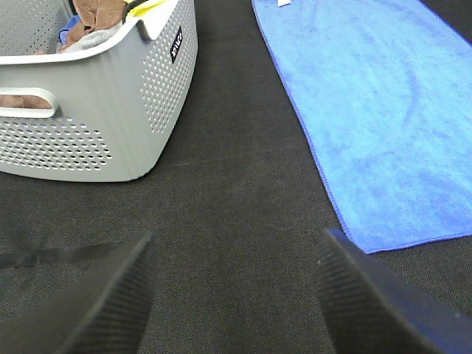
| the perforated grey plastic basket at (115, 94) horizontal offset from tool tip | 11.0 cm to the left |
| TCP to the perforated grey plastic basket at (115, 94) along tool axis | 24.9 cm |
